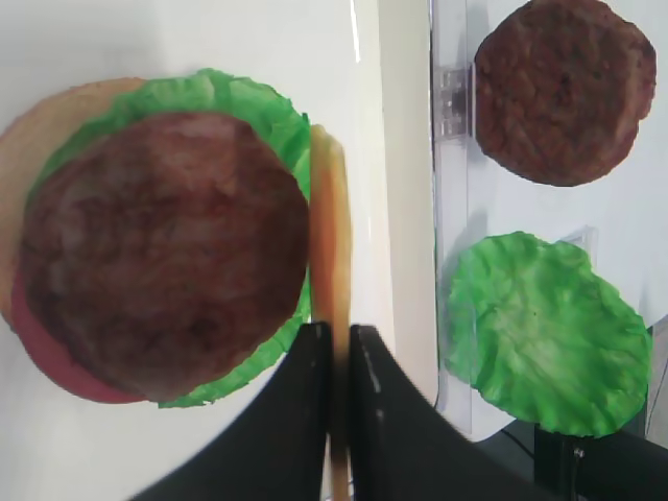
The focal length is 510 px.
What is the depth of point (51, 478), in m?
0.20
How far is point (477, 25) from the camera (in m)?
0.28
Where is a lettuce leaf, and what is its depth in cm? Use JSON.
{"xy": [559, 355], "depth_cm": 27.7}
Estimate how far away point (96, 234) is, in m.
0.15
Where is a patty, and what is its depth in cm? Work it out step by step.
Location: (165, 242)
Endpoints: (58, 340), (279, 160)
Size in pixels = √((279 − 58)² + (340 − 160)²) = 285 px
Real size ≈ 8.7 cm
Distance = focal length × real size / size in pixels = 510 × 8.7 / 285 = 15.6 cm
